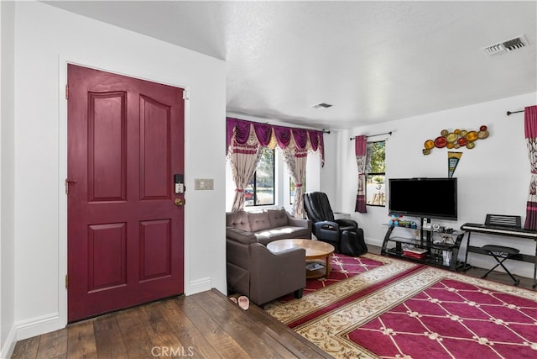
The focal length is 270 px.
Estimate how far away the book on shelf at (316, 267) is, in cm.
407.4
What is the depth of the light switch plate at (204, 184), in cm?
266.6
